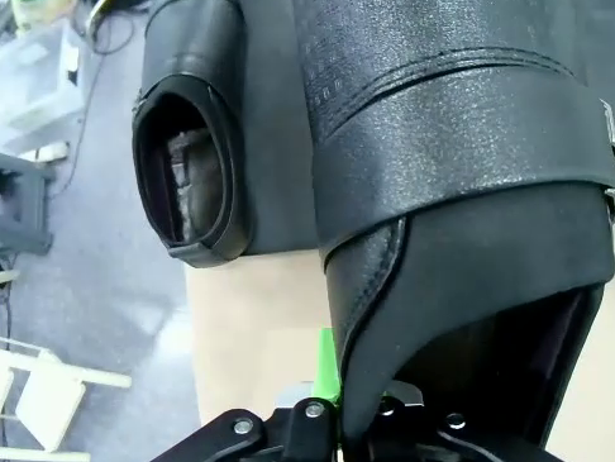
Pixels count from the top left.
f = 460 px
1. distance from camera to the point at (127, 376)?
Around 1366 millimetres
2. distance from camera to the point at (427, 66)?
Around 81 millimetres
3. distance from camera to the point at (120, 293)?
Around 1412 millimetres
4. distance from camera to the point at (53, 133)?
Around 1574 millimetres
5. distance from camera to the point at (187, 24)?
Around 311 millimetres
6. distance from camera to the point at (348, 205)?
Around 88 millimetres
